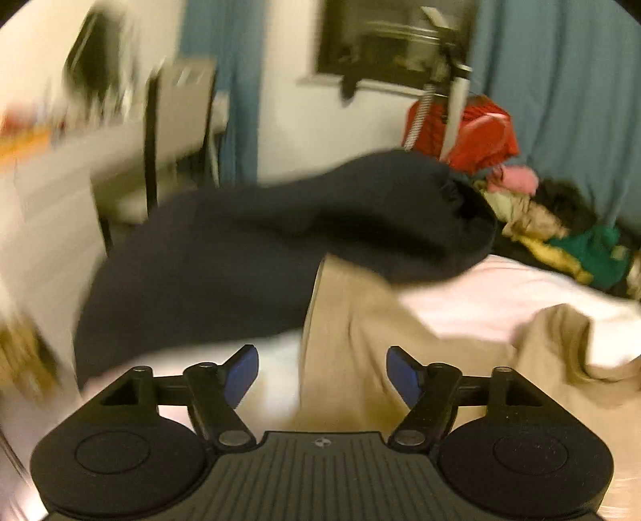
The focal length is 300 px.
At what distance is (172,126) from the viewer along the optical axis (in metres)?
0.832

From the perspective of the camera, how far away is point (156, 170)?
875mm

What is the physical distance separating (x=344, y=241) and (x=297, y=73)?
1388mm

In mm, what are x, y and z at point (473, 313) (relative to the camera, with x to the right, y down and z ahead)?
(160, 36, 285)

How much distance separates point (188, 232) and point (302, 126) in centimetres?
136.8

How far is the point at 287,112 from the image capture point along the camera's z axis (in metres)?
1.350

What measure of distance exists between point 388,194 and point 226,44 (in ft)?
5.033

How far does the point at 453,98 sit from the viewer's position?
639 millimetres

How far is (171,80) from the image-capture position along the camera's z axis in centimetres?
70.8

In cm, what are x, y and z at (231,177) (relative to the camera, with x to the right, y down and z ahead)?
(-49.4, -55.2, 150.4)

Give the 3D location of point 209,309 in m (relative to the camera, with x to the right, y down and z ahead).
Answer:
(-0.086, 0.024, 0.215)

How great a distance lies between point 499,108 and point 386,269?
2.930ft

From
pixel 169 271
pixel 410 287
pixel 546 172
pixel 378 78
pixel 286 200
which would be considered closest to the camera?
pixel 169 271

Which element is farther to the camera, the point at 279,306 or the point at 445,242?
the point at 445,242

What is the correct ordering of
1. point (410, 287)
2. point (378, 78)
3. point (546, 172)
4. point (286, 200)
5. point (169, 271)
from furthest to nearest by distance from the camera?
point (378, 78), point (546, 172), point (410, 287), point (286, 200), point (169, 271)

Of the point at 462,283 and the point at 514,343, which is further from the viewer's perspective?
the point at 462,283

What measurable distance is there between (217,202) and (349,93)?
127.8 cm

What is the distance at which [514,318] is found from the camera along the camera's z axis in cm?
28.7

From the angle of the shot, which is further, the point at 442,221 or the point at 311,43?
the point at 311,43

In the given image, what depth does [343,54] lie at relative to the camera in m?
1.187

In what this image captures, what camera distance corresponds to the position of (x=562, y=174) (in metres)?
0.983

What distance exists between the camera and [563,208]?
85.1cm

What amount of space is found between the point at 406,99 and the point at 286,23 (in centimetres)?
72.6
